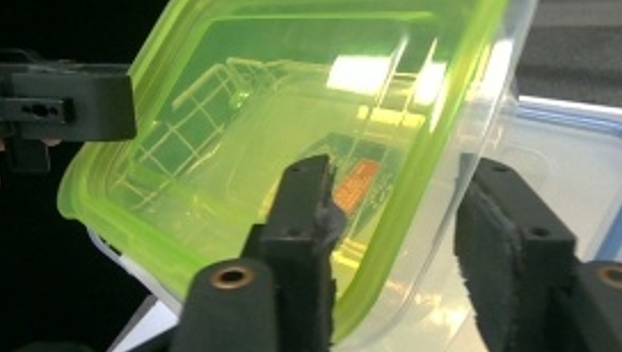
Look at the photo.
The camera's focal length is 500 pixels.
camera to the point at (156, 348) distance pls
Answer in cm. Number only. 6.8
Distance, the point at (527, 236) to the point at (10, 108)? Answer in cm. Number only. 18.0
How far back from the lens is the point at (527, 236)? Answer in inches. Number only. 2.8
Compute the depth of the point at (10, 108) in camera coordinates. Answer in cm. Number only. 18.3
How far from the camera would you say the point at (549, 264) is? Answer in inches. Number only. 2.8
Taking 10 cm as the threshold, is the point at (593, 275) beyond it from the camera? No
